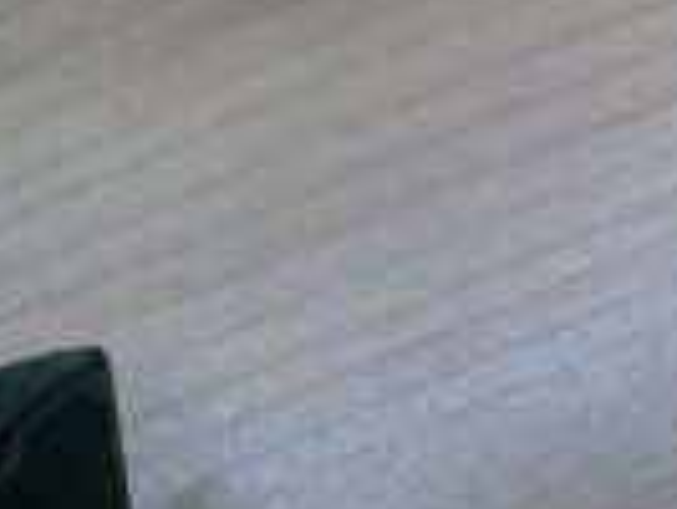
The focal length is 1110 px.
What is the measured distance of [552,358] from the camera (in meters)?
0.107

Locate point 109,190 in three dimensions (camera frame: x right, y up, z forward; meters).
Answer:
(-0.024, 0.007, 0.125)

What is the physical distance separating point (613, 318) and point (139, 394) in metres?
0.047

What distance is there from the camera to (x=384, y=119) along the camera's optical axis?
4.90 inches

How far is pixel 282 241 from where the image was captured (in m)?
0.118

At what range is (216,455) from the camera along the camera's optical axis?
10.7cm

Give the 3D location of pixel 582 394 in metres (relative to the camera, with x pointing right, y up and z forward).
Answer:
(0.024, -0.014, 0.104)

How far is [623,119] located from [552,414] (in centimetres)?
3.6

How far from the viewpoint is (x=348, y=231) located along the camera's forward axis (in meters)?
0.118

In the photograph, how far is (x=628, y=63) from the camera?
0.406 ft

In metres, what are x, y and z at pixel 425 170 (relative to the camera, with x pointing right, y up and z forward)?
(0.010, 0.009, 0.120)

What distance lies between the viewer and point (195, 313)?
0.379 feet

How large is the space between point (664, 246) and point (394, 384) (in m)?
0.031

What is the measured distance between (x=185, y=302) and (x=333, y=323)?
1.5cm

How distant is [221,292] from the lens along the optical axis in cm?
11.6

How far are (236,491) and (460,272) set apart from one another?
0.031 meters

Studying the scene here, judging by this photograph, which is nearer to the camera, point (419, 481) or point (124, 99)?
point (419, 481)

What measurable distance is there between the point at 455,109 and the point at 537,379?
3.4 centimetres

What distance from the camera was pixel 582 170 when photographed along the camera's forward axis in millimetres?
117
